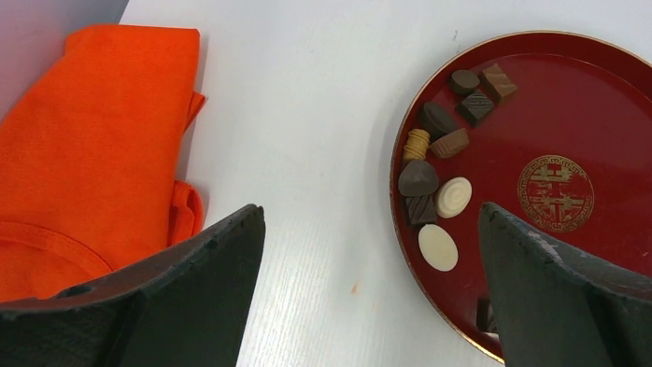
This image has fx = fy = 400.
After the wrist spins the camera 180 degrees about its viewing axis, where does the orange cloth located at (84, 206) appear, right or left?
Right
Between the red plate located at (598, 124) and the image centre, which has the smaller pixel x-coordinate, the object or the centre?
The centre
